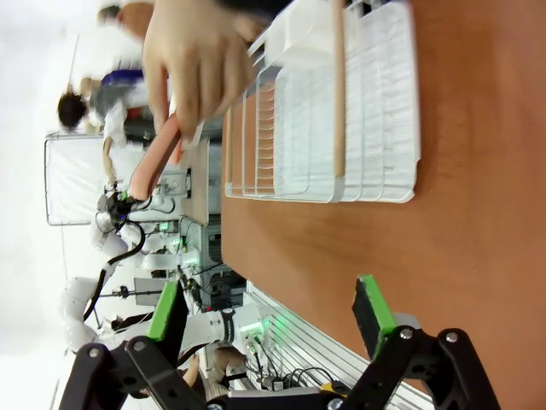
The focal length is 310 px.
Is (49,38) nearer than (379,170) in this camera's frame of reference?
No

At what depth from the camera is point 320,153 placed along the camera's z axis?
0.623m

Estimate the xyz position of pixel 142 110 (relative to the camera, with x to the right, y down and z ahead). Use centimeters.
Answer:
(-83.4, -63.6, 177.5)

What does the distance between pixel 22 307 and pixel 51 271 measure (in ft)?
2.622

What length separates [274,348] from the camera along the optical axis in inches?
38.27

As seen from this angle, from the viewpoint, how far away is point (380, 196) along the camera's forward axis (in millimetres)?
460

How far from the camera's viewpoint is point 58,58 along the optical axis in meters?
3.429

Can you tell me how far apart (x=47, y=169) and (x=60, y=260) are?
1653mm

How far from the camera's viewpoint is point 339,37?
12.83 inches

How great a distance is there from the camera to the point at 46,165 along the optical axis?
2.592 meters

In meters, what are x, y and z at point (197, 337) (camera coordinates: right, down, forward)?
(-0.258, 0.428, 0.968)

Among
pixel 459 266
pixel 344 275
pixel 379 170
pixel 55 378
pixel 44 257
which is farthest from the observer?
pixel 44 257

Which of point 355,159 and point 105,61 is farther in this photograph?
point 105,61

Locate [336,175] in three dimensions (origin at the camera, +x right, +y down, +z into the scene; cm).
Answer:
(7.0, -4.0, 34.2)

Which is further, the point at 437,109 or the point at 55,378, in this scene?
the point at 55,378

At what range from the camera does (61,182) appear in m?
2.701

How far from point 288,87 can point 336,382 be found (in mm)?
745

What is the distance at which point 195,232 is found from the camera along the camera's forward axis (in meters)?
2.237

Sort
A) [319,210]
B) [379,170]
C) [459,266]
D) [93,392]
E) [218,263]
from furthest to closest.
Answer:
1. [218,263]
2. [319,210]
3. [379,170]
4. [459,266]
5. [93,392]

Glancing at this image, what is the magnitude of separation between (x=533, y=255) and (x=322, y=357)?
1.988 feet

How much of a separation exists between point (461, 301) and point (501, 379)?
0.118 metres

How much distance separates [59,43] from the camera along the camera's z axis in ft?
11.137

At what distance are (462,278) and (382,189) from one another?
7.30 inches
